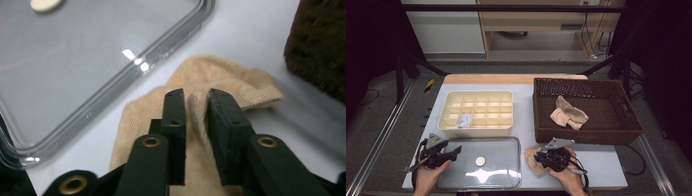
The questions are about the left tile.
Farther one, the beige sock at column 202, row 123 or the surface at column 153, row 55? Answer: the surface at column 153, row 55
At what distance from the camera does the surface at column 142, row 103 appear? Measure in m. Answer: 0.133 meters
Estimate how far from the lens the surface at column 290, row 86 is. Measure in m. Answer: 0.135 meters
depth check: the surface at column 152, row 73 beyond the surface at column 255, row 100? Answer: yes
camera-to-surface at column 233, row 60 minus camera-to-surface at column 285, row 48? Measure in m. Answer: 0.021 meters
